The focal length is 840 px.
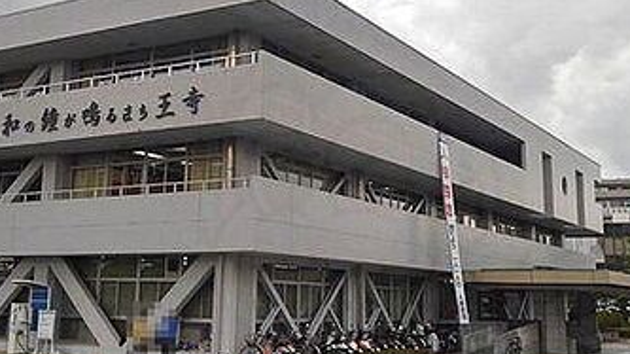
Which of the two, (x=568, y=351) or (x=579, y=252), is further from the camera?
(x=579, y=252)

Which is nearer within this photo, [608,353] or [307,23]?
[307,23]

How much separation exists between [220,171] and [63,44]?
22.7 feet

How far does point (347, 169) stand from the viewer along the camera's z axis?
2830cm

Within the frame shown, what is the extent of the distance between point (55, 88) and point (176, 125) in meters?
6.35

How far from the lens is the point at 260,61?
70.9ft

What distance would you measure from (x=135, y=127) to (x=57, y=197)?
15.2ft

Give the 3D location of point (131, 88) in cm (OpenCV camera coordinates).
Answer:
(-517, -251, 2350)

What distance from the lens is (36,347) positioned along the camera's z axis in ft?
79.7

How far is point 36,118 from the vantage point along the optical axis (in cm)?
2528

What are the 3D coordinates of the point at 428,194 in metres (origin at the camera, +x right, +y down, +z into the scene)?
(4.63, 0.69, 34.16)

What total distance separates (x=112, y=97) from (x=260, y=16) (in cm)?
484

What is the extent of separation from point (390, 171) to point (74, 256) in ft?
35.8

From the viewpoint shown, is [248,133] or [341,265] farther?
[341,265]

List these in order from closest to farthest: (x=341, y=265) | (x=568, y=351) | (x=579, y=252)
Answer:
1. (x=341, y=265)
2. (x=568, y=351)
3. (x=579, y=252)

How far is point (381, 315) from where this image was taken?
29812mm

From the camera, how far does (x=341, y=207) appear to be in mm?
24567

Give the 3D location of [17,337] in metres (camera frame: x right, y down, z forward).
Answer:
(-8.67, 4.69, 24.57)

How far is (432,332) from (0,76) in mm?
17749

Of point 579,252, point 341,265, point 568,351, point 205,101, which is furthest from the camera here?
point 579,252

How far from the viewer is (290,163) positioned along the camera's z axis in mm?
25812

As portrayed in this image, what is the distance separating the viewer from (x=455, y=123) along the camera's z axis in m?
36.9

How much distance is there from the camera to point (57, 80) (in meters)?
27.2
